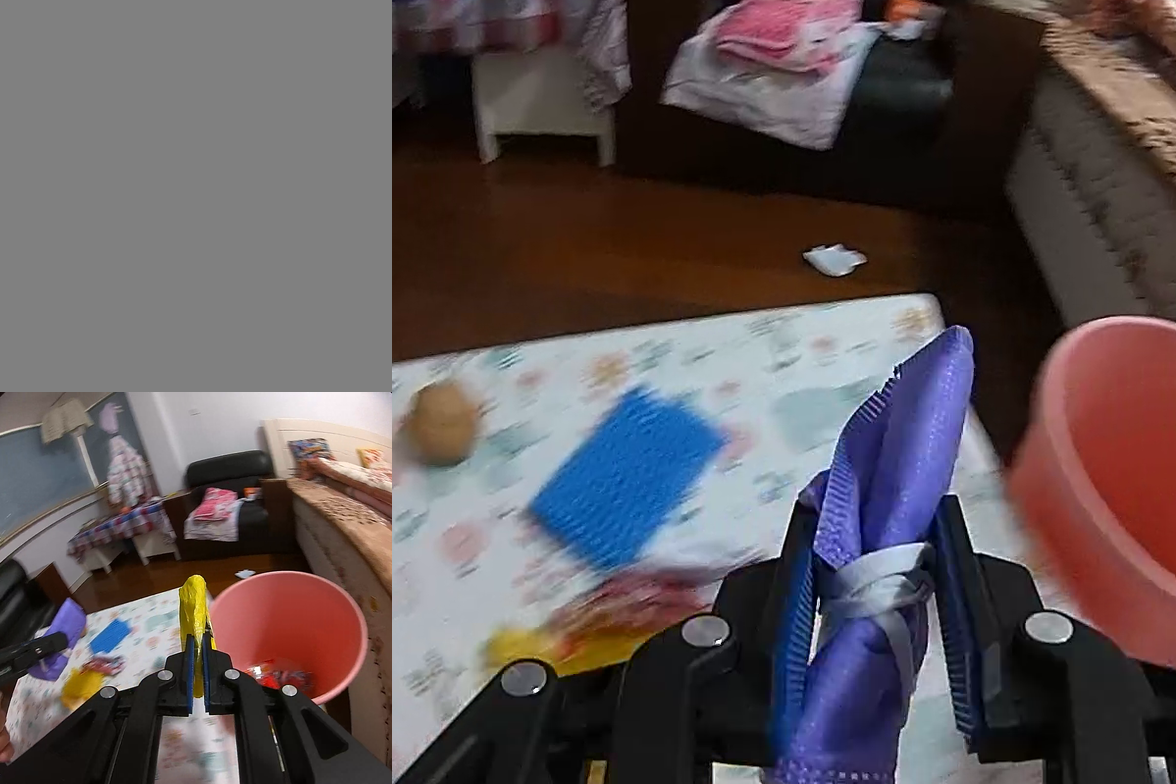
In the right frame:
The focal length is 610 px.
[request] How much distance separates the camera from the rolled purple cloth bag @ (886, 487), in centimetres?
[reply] 11.4 centimetres.
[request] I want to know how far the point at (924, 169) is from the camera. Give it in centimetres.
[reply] 128.7 centimetres.
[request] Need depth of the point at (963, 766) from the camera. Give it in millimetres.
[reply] 199 millimetres.
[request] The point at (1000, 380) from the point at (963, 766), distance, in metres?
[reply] 0.930 metres.
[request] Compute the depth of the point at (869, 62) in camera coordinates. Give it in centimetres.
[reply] 115.2 centimetres.
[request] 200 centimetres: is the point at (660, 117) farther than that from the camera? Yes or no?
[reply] No.
